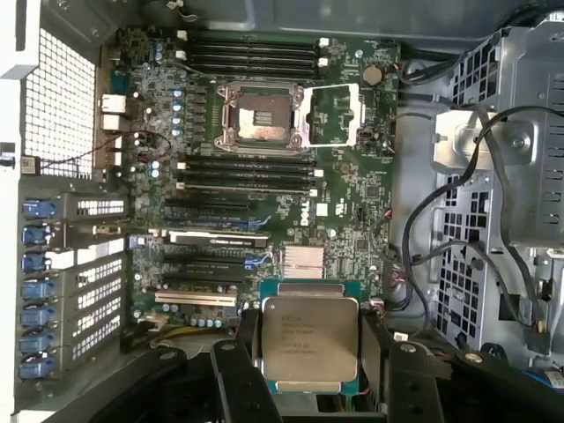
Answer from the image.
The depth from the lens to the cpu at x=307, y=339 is 15.5 centimeters.
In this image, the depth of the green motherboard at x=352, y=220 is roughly 38.2 centimeters.
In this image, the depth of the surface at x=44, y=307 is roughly 26.4 centimeters.
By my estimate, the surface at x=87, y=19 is 28.9 centimeters from the camera.
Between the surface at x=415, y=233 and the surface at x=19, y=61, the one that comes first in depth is the surface at x=19, y=61.
